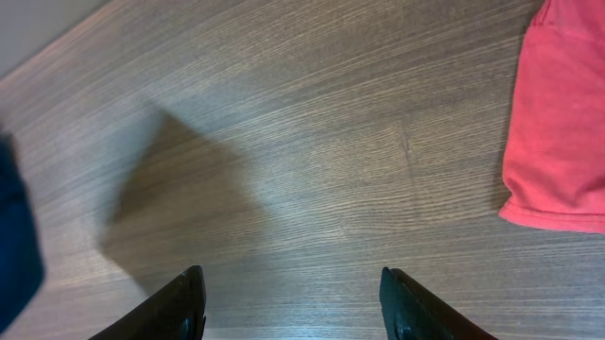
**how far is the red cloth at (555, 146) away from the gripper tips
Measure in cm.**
25.5

